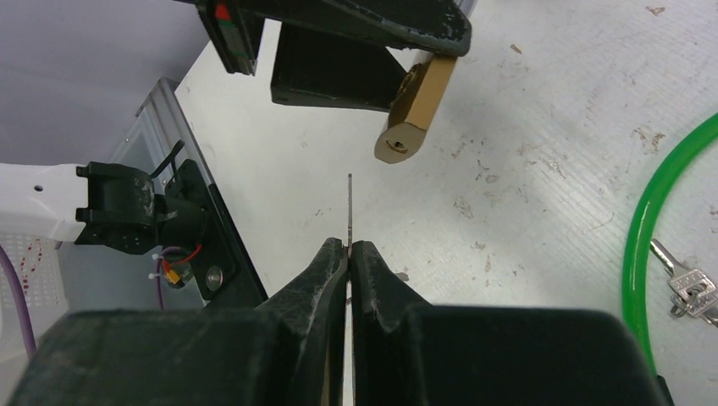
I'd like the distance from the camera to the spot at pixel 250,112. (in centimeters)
About 48.3 cm
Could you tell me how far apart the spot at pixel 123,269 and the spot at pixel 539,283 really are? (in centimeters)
About 60.0 cm
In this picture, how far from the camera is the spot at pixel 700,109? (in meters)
About 0.235 m
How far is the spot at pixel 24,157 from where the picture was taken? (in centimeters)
About 59.9 cm
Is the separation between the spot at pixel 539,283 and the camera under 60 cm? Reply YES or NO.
YES
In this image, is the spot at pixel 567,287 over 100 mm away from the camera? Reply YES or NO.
YES
